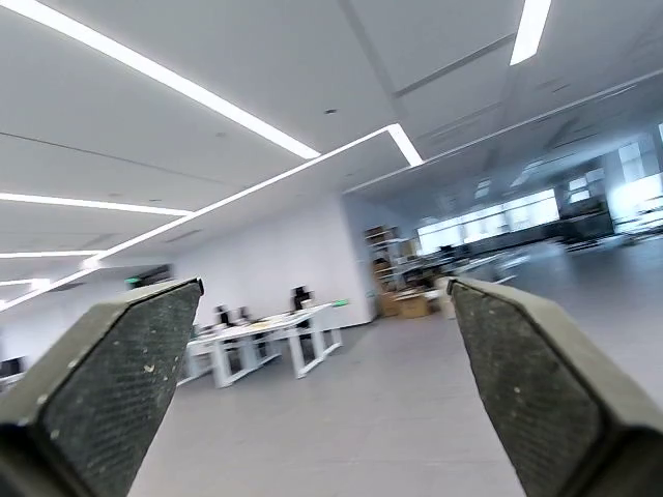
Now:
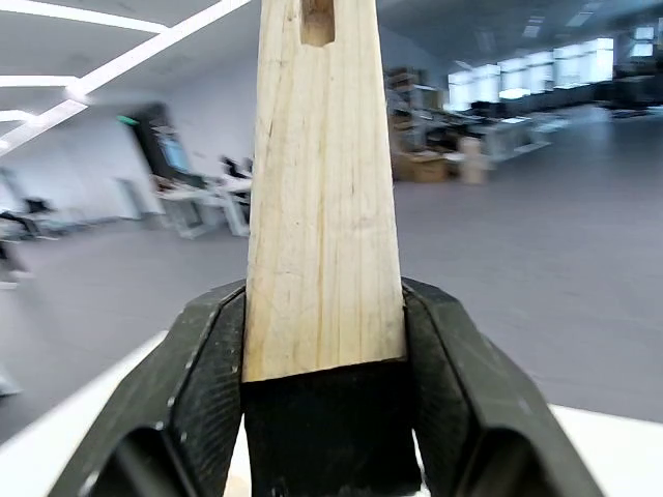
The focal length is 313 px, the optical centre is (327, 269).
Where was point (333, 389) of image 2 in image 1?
moved
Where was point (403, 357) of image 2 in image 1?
moved
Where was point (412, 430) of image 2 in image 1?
moved
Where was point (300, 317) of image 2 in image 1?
out of view
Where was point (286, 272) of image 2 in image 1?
out of view
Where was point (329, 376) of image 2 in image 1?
moved
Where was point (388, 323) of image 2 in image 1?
out of view
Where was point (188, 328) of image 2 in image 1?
on the gripper
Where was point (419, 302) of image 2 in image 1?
on the gripper
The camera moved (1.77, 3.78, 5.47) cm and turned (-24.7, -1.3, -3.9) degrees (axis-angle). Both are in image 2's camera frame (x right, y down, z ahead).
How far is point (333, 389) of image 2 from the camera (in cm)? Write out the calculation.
Match in image 1: it moved, so can't triangulate
Depth by eye ≈ 7.6 cm
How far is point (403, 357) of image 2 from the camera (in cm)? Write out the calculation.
Match in image 1: it moved, so can't triangulate
Depth by eye ≈ 7.7 cm
